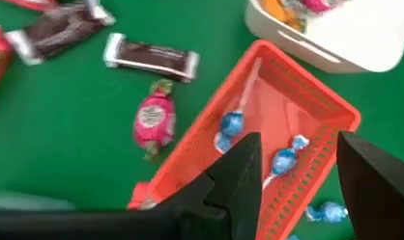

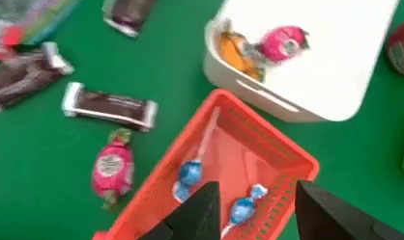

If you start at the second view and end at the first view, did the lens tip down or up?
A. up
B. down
B
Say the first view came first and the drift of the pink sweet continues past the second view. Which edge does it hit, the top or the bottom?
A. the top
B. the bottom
B
